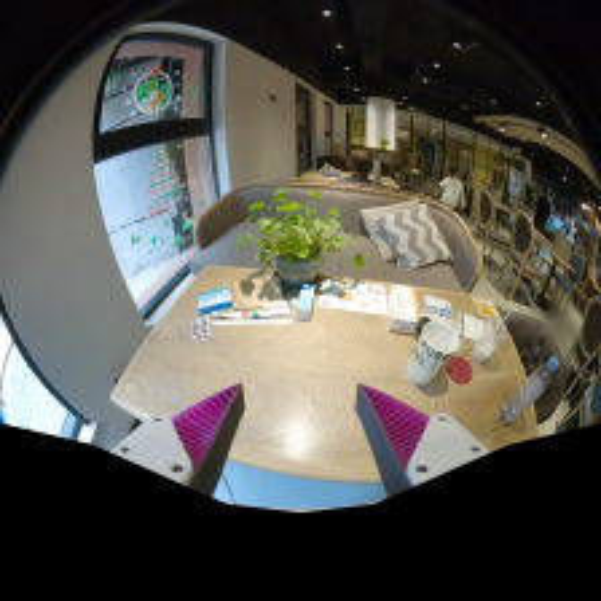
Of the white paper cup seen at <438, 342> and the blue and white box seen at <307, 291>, the blue and white box is less tall.
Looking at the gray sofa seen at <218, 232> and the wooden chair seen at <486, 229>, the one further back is the wooden chair.
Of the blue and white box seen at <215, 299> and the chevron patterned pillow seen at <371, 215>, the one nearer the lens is the blue and white box.
